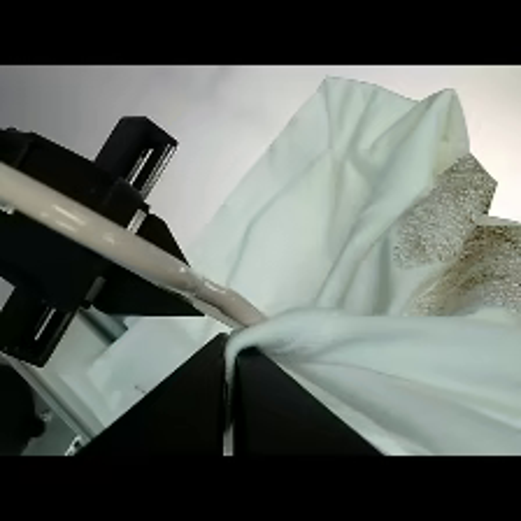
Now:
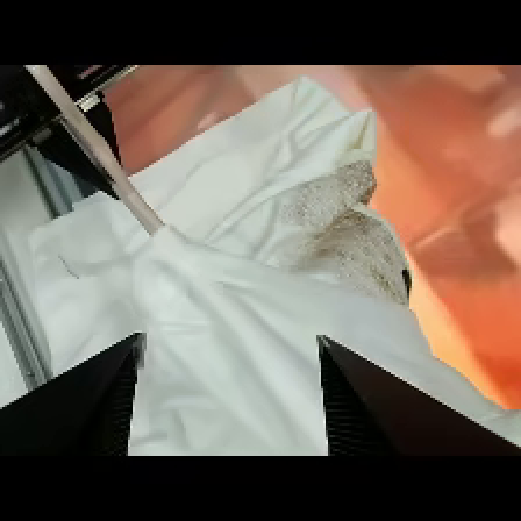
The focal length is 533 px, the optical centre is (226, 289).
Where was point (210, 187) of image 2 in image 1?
[276, 241]
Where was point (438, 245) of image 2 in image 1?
out of view
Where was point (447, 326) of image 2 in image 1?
out of view
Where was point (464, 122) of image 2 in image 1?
out of view
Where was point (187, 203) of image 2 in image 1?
[256, 270]
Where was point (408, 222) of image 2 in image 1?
out of view
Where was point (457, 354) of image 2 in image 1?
out of view
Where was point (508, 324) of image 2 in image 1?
out of view
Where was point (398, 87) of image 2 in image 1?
out of view
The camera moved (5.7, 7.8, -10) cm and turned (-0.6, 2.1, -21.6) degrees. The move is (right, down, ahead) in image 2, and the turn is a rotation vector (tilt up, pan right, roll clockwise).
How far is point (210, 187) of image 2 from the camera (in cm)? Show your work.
Match in image 1: (276, 241)
Lens distortion: small
Without the rotation = (276, 241) rotated by (0.6, -2.1, 21.6) degrees = (272, 254)
Disparity in y = 254 - 187 = 67 px
Pixels from centre = 254 - 289 = -35 px
Depth = (focal length × move down - pixels from centre × move ahead) / disparity = (533 × 7.8 - (-35) × (-10)) / 67 = (4157.4 - 350) / 67 = 3807.4 / 67 = 56.8 cm
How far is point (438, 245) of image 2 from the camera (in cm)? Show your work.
Match in image 1: out of view, so can't triangulate
Depth ≈ 46.7 cm
